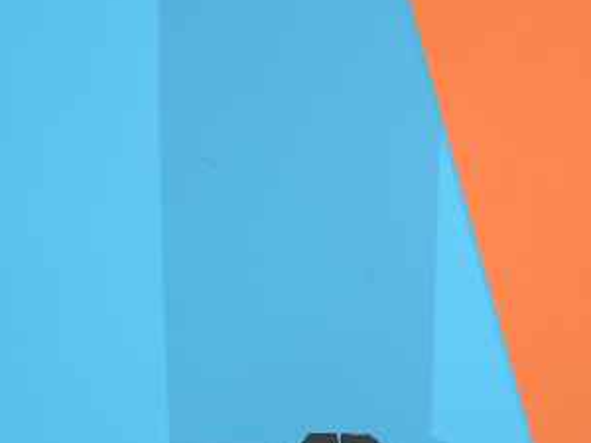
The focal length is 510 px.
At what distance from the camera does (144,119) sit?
0.162m

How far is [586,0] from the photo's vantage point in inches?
39.44

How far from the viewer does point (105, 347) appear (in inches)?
6.04

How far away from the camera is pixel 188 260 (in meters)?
0.157

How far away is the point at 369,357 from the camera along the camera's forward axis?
6.07 inches

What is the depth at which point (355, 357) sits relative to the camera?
0.154 m
